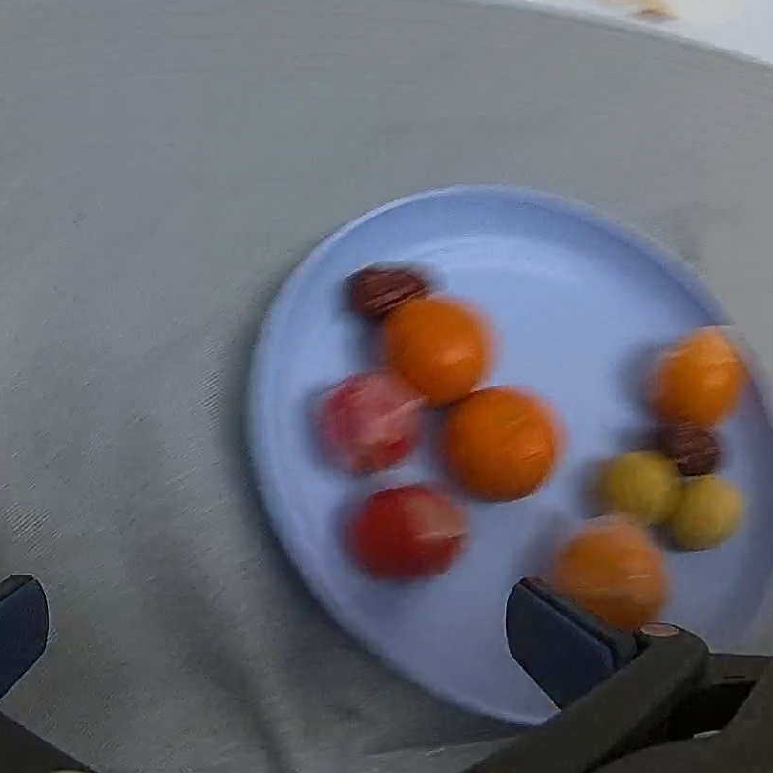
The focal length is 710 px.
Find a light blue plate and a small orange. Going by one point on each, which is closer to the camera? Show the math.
Light blue plate: pixel (580, 301), depth ≈ 27.0 cm
Small orange: pixel (501, 439), depth ≈ 21.2 cm
Depths: 21.2 < 27.0
Closer to the camera: small orange
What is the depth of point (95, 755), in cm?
18.3
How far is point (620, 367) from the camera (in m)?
0.26
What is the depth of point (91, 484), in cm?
22.2
